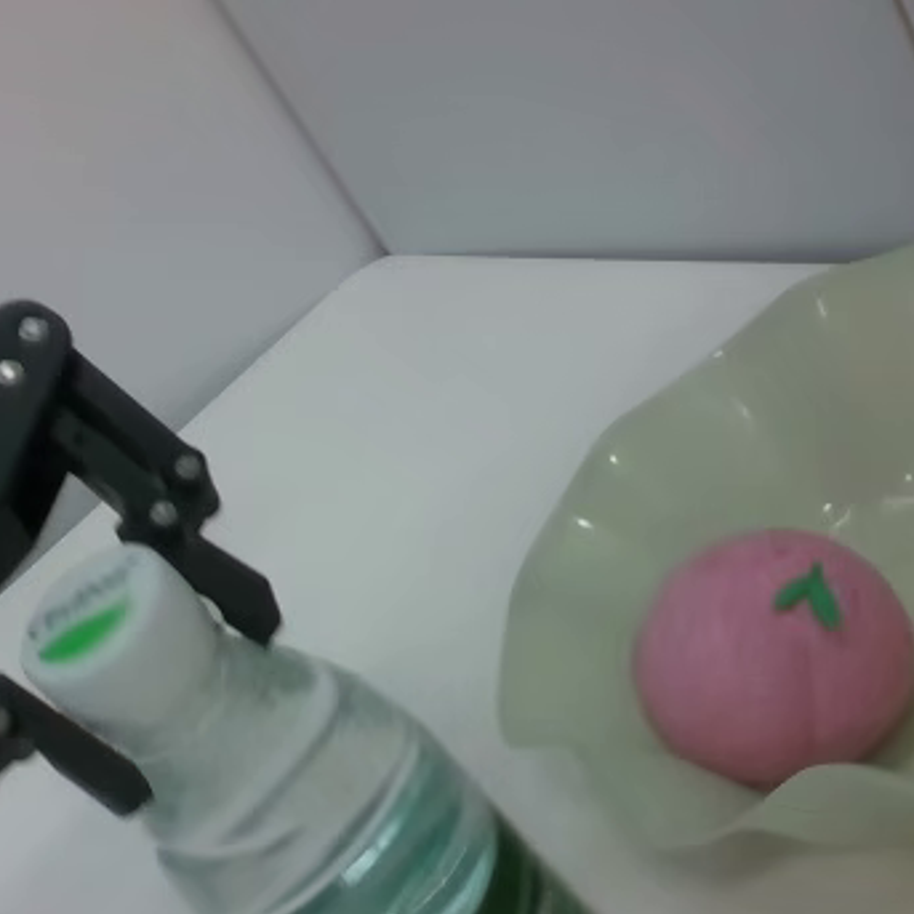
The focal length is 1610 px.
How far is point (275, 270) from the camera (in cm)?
87.4
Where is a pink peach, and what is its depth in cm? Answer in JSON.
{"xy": [779, 656], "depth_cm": 38.1}
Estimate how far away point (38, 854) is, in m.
0.615
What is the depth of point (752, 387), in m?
0.475
